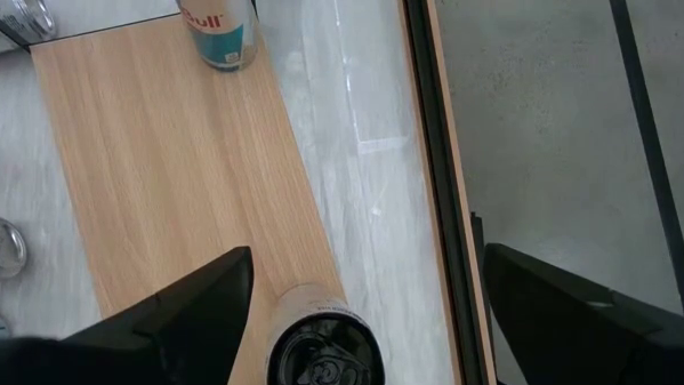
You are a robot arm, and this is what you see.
Figure out whether the can at (220, 18) lies left or right of the hand.
(A) left (B) right
(A)

Figure out whether the light wooden board at (187, 182) lies left or right of the hand.
(A) right (B) left
(B)

Figure out whether the dark lid lies left or right of the hand.
(A) right (B) left
(B)

Give me the depth of the light wooden board at (187, 182).
(A) 7.1 inches (B) 12.6 inches (C) 40.2 inches (D) 22.5 inches
(B)

distance camera the dark lid
(A) 3.6 inches (B) 6.4 inches
(B)

How far does the TCP still need to travel forward to reach the level of the can at (220, 18)?
(A) 4.2 inches (B) 7.4 inches
(B)

